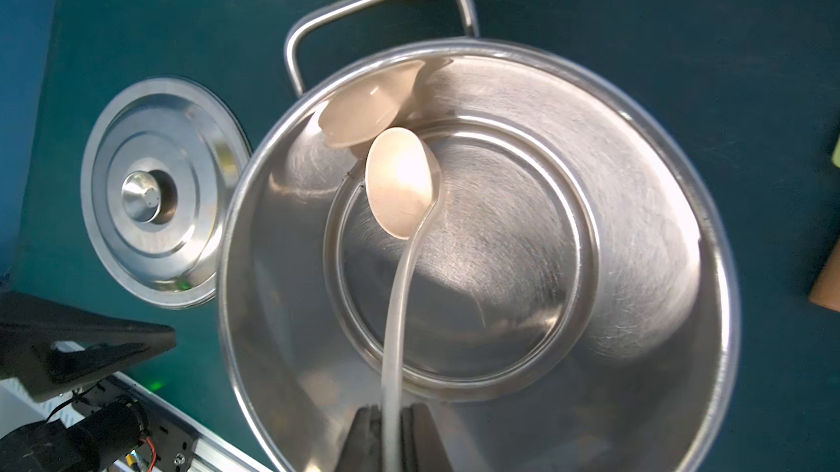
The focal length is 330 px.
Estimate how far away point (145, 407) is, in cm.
43.3
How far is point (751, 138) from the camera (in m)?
0.271
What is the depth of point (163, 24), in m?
0.392
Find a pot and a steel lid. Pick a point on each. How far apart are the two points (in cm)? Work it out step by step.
Pot: at (668, 205), depth ~ 16.8 cm
Steel lid: at (195, 129), depth ~ 37.8 cm
Offset in the image plane ~ 37.1 cm
Depth offset = 37.8 - 16.8 = 21.0 cm
Straight-line distance = sqrt(offset in the image plane**2 + depth offset**2) = sqrt(37.1**2 + 21.0**2) = 42.6 cm
